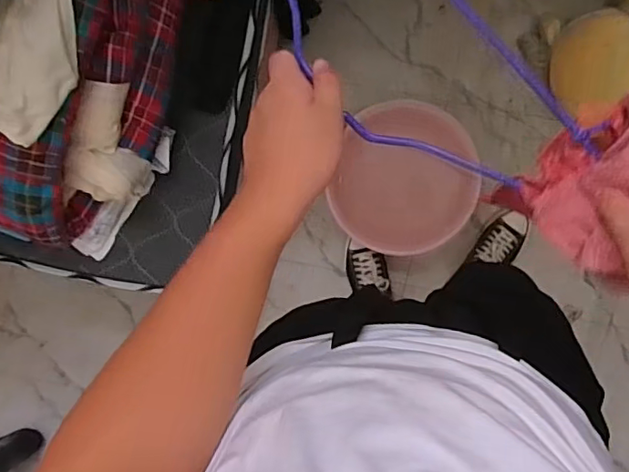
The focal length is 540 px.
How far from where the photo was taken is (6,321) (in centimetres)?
152.8

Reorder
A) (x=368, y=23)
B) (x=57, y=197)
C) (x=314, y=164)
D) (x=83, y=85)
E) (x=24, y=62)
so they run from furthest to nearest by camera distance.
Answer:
1. (x=368, y=23)
2. (x=57, y=197)
3. (x=83, y=85)
4. (x=24, y=62)
5. (x=314, y=164)

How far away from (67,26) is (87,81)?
95 millimetres

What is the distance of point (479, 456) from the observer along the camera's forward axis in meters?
0.29

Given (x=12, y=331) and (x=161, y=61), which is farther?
(x=12, y=331)

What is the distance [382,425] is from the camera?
311 mm

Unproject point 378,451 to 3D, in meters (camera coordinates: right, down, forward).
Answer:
(0.035, 0.118, 0.293)

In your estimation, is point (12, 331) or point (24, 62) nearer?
point (24, 62)

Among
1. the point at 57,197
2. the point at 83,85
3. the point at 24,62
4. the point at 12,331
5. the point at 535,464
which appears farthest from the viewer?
the point at 12,331

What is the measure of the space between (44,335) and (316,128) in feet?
4.59

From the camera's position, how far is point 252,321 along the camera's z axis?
1.314ft

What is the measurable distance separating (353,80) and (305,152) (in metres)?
1.06

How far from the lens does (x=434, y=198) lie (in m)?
1.32

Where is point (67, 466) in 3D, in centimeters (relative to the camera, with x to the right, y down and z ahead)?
(-15.3, 14.4, 33.7)

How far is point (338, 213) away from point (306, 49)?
42.6cm

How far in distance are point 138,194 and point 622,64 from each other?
1035 mm

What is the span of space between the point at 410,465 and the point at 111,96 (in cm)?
77.1

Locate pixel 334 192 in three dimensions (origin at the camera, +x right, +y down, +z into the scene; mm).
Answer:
(50, -109, 1344)

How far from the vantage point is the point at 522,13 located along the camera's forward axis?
1280 mm

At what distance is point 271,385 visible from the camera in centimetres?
41.7

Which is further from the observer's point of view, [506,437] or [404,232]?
[404,232]

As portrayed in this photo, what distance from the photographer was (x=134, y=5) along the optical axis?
825 mm

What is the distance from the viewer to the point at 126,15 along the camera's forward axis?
821 millimetres
